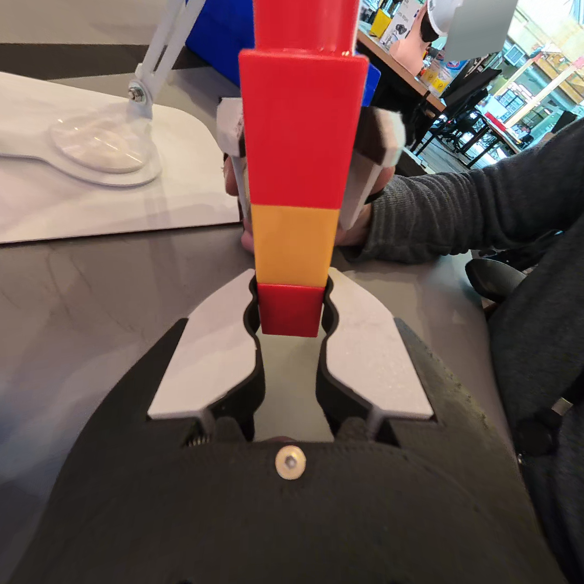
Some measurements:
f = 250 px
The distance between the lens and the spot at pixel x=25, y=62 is 216 millimetres.
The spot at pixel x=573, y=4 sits 4176 millimetres from the camera.
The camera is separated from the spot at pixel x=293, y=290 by 111 millimetres.
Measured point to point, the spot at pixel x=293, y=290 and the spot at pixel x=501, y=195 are 365 millimetres apart.
